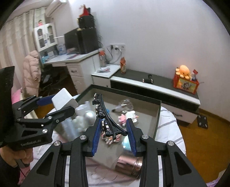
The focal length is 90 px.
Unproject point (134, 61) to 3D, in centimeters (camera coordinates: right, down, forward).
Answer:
(30.2, -53.1, 115.8)

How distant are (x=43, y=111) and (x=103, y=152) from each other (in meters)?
1.789

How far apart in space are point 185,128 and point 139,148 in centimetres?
128.3

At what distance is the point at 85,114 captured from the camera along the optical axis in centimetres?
24.1

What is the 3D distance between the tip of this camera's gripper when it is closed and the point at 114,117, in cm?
16.4

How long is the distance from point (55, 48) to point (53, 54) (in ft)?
0.536

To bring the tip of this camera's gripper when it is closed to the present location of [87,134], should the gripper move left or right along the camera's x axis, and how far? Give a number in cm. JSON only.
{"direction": "left", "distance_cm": 2.7}

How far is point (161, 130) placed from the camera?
0.230 metres

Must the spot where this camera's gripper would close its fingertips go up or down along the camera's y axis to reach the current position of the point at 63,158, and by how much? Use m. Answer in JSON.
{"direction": "down", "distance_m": 0.017}

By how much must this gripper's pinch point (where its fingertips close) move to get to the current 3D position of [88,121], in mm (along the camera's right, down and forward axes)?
(-72, 27, 105)

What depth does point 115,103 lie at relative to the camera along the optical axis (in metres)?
0.337

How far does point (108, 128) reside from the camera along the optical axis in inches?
4.69

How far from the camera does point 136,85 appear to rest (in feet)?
3.126

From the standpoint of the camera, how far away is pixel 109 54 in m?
1.269

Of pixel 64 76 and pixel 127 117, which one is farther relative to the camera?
pixel 64 76

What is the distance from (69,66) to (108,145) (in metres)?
1.191

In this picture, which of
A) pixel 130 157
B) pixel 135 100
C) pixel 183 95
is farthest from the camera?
pixel 183 95

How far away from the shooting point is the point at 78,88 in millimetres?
1314

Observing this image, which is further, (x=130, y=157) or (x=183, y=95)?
(x=183, y=95)

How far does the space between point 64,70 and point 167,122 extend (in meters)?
2.626

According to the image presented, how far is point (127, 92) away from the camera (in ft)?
0.987

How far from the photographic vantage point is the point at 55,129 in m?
0.206

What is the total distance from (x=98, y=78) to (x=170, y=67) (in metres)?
0.991

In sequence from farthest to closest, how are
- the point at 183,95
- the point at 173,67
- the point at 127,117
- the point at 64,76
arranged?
the point at 64,76
the point at 173,67
the point at 183,95
the point at 127,117

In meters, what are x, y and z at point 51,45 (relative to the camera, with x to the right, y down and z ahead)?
(-1.576, -1.343, 1.525)

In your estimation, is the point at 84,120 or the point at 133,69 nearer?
the point at 84,120

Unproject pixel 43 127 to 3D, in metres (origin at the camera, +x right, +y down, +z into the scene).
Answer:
(-0.094, 0.038, 0.087)
